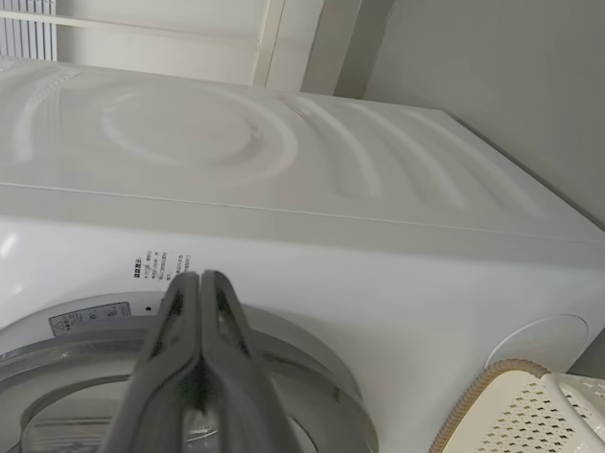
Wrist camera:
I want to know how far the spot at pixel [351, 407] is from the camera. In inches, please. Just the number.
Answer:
18.2
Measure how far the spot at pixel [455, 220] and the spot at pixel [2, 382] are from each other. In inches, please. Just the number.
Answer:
17.6
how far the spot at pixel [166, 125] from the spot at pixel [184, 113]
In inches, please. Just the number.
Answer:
2.1
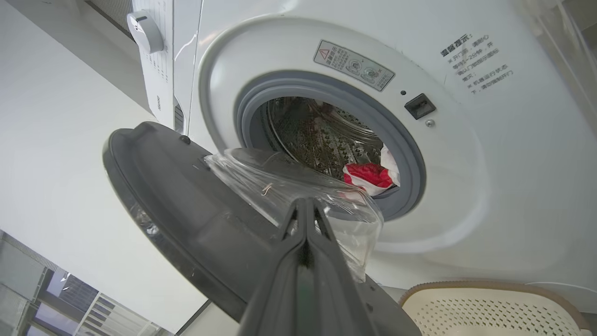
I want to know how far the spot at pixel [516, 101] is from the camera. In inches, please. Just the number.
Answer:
6.5
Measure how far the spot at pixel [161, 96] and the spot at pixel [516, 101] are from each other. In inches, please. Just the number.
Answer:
20.4
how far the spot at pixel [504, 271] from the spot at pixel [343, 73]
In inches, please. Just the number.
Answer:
14.9
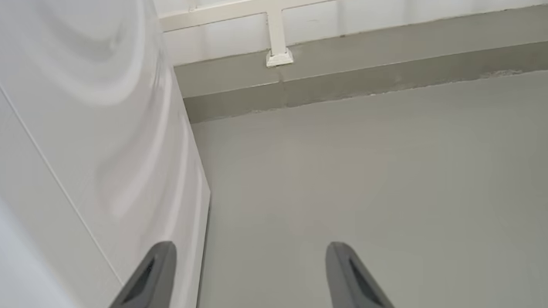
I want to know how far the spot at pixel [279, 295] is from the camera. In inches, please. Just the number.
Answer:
21.1
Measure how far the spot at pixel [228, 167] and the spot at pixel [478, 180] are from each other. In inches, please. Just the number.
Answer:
18.5
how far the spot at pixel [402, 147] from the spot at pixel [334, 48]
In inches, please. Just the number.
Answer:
17.0
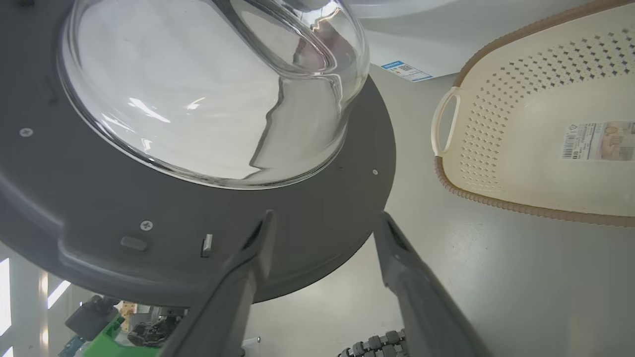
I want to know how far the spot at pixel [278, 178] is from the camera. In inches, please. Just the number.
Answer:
9.0
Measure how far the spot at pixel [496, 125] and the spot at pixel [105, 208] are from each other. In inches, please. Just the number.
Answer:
20.9
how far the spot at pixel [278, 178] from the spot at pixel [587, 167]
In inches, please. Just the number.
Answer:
17.2
